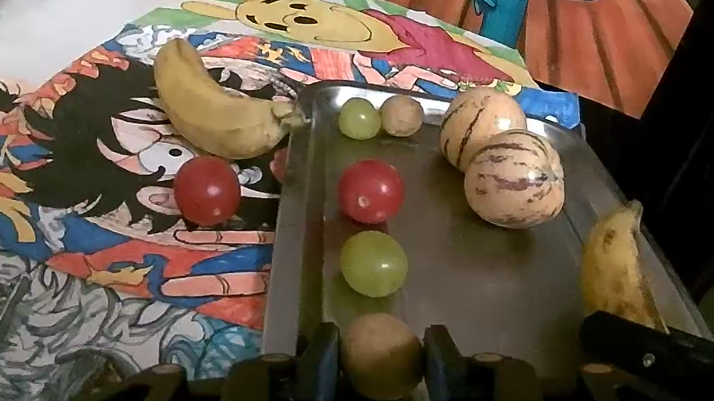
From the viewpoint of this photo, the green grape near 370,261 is 19 cm away.
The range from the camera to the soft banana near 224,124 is 22 cm.
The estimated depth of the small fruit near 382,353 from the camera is 14 cm.
